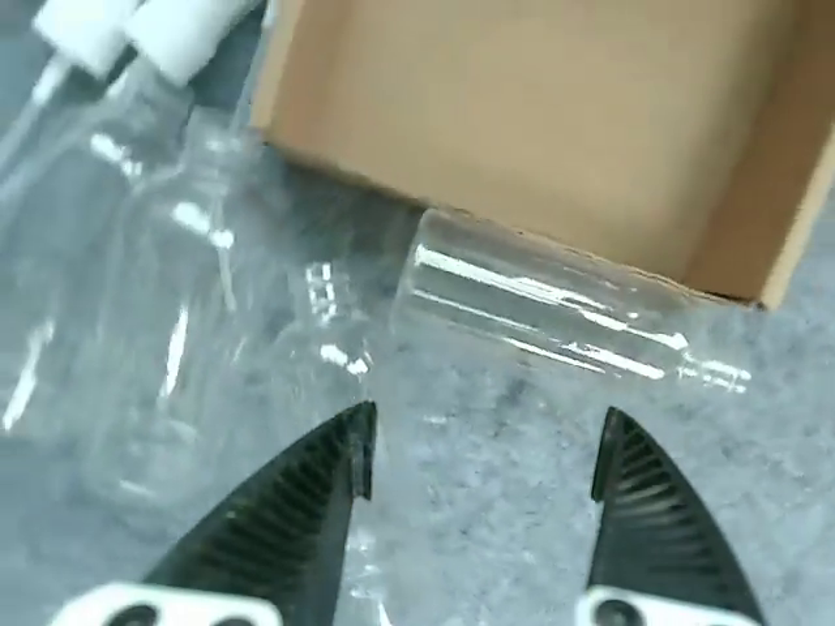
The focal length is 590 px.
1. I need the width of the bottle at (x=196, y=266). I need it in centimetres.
Around 5.3 cm.
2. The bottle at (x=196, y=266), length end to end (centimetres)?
Around 13.5 cm.
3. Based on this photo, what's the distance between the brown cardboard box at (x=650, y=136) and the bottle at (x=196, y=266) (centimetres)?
Around 15.8 cm.
